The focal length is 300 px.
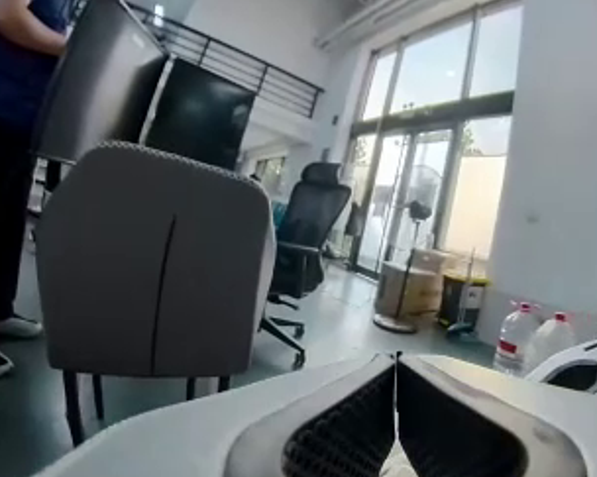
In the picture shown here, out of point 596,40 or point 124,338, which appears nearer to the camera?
point 124,338

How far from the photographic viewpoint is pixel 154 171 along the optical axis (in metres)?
0.429

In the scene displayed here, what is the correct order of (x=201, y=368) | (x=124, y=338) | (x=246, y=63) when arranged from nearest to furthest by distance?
(x=124, y=338) → (x=201, y=368) → (x=246, y=63)

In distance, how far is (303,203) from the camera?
1883 millimetres

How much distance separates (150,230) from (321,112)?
625.4 centimetres

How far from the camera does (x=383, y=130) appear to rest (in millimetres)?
4526

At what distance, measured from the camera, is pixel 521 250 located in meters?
2.203

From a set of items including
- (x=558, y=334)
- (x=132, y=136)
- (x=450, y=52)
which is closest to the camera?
(x=132, y=136)

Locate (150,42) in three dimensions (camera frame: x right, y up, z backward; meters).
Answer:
(-0.506, 0.598, -0.835)

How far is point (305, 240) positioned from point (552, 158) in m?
2.342

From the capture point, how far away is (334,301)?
293.3 centimetres

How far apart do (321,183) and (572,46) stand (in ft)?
9.476

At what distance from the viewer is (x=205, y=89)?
41.65 inches

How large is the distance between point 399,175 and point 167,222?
412.1cm

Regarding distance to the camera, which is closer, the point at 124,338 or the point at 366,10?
the point at 124,338

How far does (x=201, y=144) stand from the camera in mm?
1106

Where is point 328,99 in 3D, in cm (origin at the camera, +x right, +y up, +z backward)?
(54.3, 294.7, -589.7)

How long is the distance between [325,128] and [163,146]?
519.4 cm

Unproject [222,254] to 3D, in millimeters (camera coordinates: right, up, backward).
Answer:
(-129, -27, -521)

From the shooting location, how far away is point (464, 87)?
3.215 meters

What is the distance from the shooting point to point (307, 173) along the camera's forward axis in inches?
76.32

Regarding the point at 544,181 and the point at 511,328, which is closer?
the point at 511,328

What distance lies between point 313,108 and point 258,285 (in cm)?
649.9
